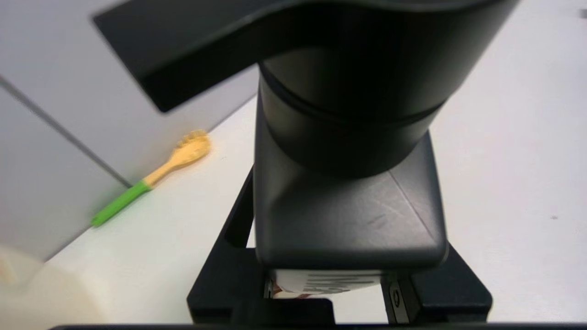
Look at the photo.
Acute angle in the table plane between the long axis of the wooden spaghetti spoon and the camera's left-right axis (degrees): 47
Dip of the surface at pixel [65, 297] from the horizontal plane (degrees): 88
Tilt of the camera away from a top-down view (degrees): 37
